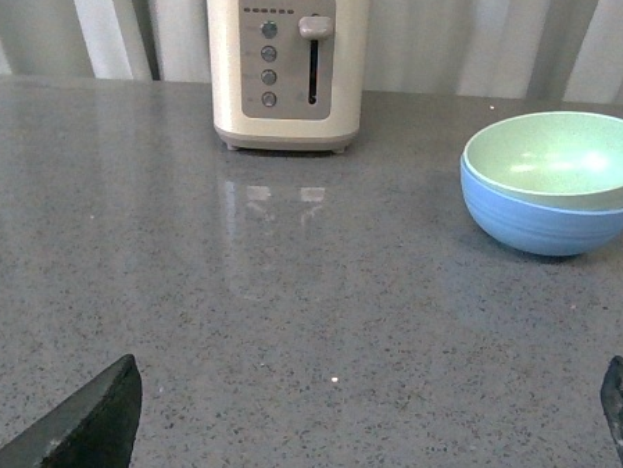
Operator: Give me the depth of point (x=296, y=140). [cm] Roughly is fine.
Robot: Roughly 55 centimetres.
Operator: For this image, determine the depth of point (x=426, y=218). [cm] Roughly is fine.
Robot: Roughly 47 centimetres.
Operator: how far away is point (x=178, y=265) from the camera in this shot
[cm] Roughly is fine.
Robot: Roughly 39 centimetres.
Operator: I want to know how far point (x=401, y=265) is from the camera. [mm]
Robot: Roughly 403 millimetres.
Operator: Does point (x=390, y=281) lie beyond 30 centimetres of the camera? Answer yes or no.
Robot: Yes.
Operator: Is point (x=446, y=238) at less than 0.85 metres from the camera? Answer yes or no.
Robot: Yes.
